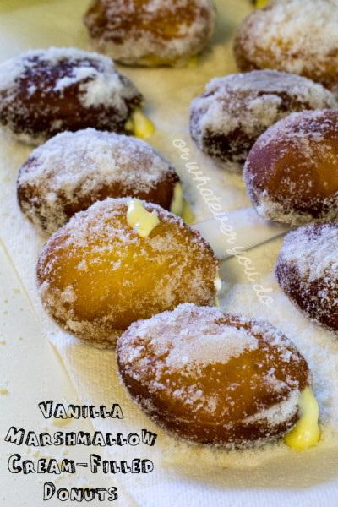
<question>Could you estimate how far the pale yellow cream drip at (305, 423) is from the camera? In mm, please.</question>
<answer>389 mm</answer>
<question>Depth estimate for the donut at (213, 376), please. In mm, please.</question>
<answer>376 mm</answer>
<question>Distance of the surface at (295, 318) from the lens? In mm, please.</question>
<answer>451 mm</answer>
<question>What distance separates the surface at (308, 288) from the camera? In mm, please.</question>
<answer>432 mm</answer>
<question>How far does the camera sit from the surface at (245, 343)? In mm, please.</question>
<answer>385 mm</answer>
